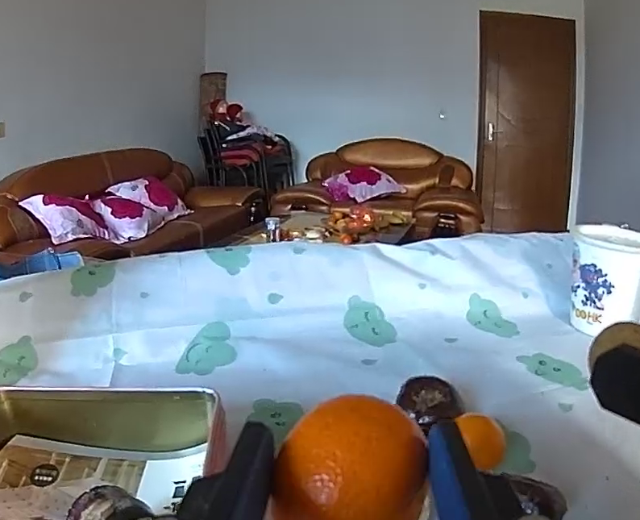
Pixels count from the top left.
The range from the camera to the gold tin located at [99, 417] is 0.8 ft.
In this photo, of the surface at [639, 516] and the surface at [90, 10], the one closer to the camera is the surface at [639, 516].
Of the surface at [276, 399] and the surface at [290, 134], the lower depth value goes to the surface at [276, 399].
The camera is separated from the surface at [393, 173] by 12.6 ft.
The distance between the camera and the surface at [253, 63] comes out to 14.6 ft.
The scene depth at the surface at [567, 176] is 13.1 ft.
